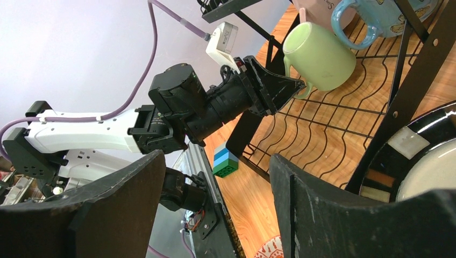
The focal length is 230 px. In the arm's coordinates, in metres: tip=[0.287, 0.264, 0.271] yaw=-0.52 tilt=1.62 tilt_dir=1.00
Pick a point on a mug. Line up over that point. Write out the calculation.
Mug: at (322, 59)
Spot straight below the gripper: (389, 240)
Gap right in the picture ≈ 0.048 m, after correcting for the viewing angle (in raw pixels, the point is left of the landing spot)
Gap up in the picture ≈ 0.242 m
Picture right, in the arm's axes = (cos(yaw), sin(yaw)) = (cos(-0.52), sin(-0.52)) = (0.868, -0.497)
Picture up, in the arm's axes = (-sin(yaw), cos(yaw)) = (0.497, 0.868)
Move = gap right × picture right + gap up × picture up = 0.048 × (0.868, -0.497) + 0.242 × (0.497, 0.868) = (0.162, 0.186) m
New position = tip + move = (0.287, 0.264) + (0.162, 0.186) = (0.449, 0.450) m
Length of the move = √(0.162² + 0.186²) = 0.247 m
Lined up before moving (within 0.02 m)? 0.247 ≥ 0.02, so no
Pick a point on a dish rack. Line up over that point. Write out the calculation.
Dish rack: at (320, 131)
Spot straight below the gripper: (389, 240)
Gap right in the picture ≈ -0.030 m
Gap up in the picture ≈ 0.190 m
Picture right, in the arm's axes = (cos(yaw), sin(yaw)) = (cos(-0.52), sin(-0.52)) = (0.868, -0.497)
Picture up, in the arm's axes = (-sin(yaw), cos(yaw)) = (0.497, 0.868)
Move = gap right × picture right + gap up × picture up = -0.030 × (0.868, -0.497) + 0.190 × (0.497, 0.868) = (0.068, 0.180) m
New position = tip + move = (0.287, 0.264) + (0.068, 0.180) = (0.355, 0.444) m
Length of the move = √(0.068² + 0.180²) = 0.192 m
Lined up before moving (within 0.02 m)? 0.192 ≥ 0.02, so no
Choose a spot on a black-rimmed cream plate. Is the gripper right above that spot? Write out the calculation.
Black-rimmed cream plate: at (412, 166)
Spot straight below the gripper: (389, 240)
Gap right in the picture ≈ 0.066 m
Gap up in the picture ≈ 0.046 m
Picture right, in the arm's axes = (cos(yaw), sin(yaw)) = (cos(-0.52), sin(-0.52)) = (0.868, -0.497)
Picture up, in the arm's axes = (-sin(yaw), cos(yaw)) = (0.497, 0.868)
Move = gap right × picture right + gap up × picture up = 0.066 × (0.868, -0.497) + 0.046 × (0.497, 0.868) = (0.080, 0.007) m
New position = tip + move = (0.287, 0.264) + (0.080, 0.007) = (0.367, 0.271) m
Length of the move = √(0.080² + 0.007²) = 0.080 m
Lined up (within 0.02 m)? 0.080 ≥ 0.02, so no
